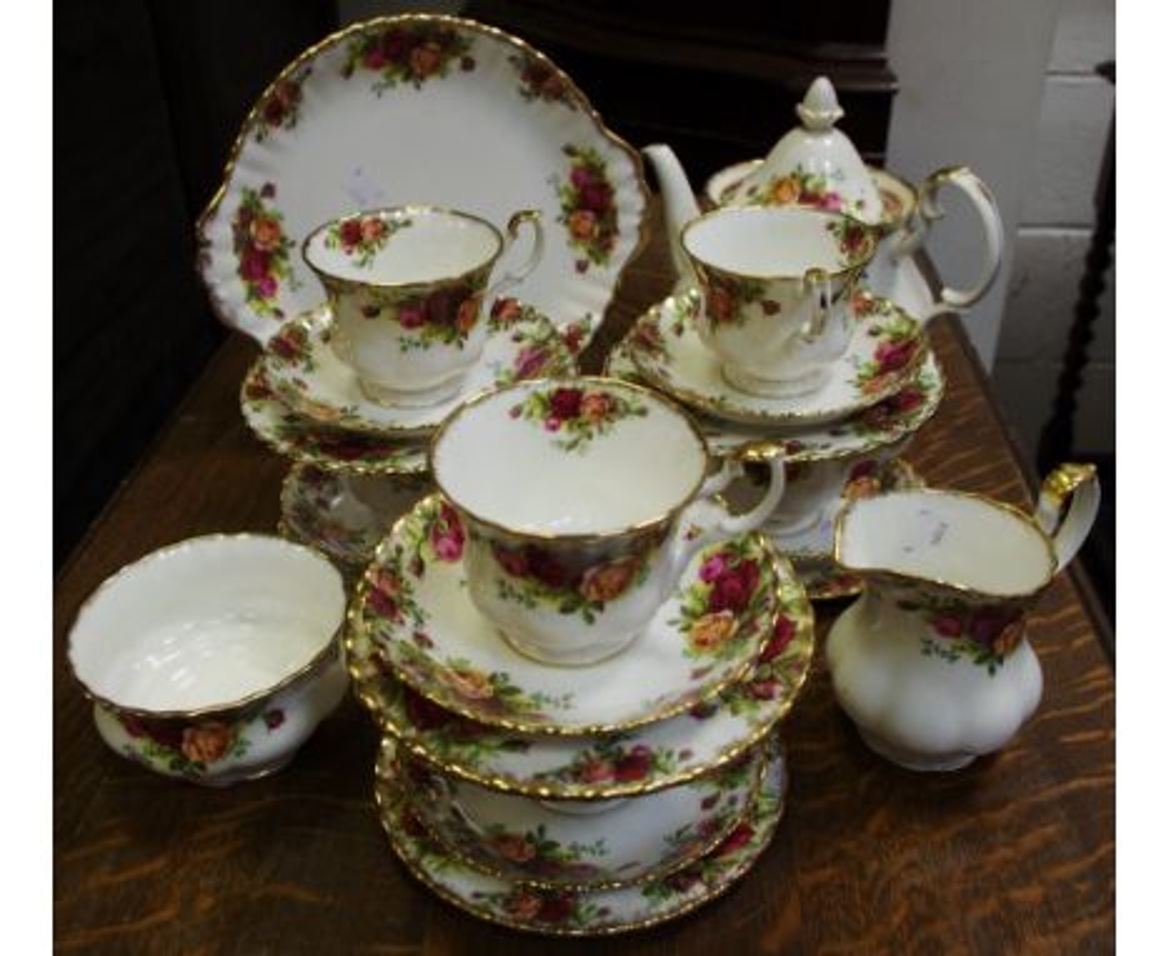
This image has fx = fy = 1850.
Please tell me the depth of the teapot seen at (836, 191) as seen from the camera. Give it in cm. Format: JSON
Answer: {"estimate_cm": 90.8}
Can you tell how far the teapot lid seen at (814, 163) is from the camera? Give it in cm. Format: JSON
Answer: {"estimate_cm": 91.0}
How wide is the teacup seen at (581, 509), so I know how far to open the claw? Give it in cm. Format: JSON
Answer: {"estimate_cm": 10.7}
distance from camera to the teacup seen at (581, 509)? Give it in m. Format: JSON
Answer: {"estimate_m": 0.725}
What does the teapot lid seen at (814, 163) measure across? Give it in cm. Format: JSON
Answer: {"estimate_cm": 7.1}
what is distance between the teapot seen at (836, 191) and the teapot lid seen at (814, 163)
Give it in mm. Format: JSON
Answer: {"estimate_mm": 18}
